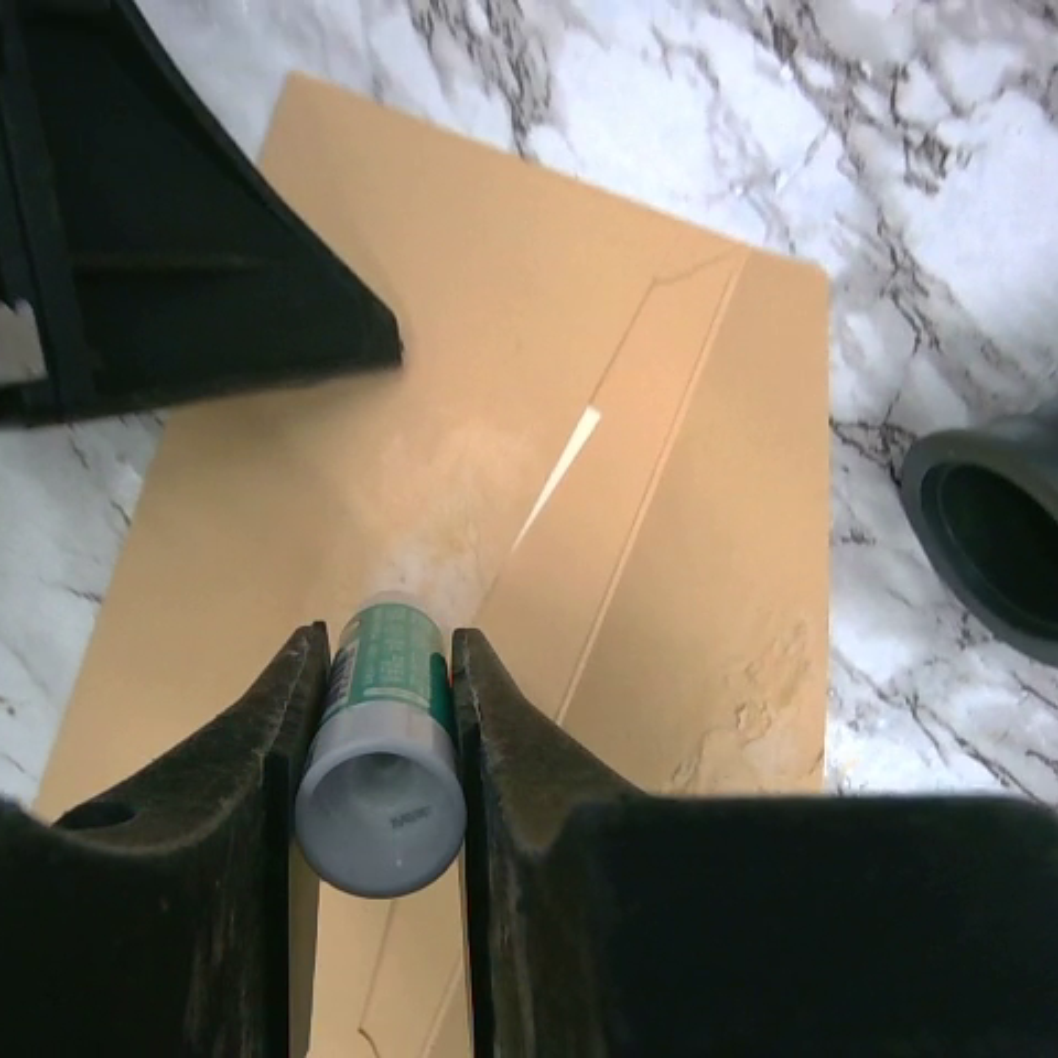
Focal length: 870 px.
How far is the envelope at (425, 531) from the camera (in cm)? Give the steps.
Physical size ≈ 16.3 cm
Edge pixels: (163, 442), (825, 668)
Apparent size = √((825 - 163)² + (668 - 442)²) = 700 px
Distance from the camera = focal length × physical size / apparent size = 870 × 16.3 / 700 = 20.3 cm
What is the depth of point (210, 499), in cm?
20.1
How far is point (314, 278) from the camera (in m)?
0.172
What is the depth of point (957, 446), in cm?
16.7
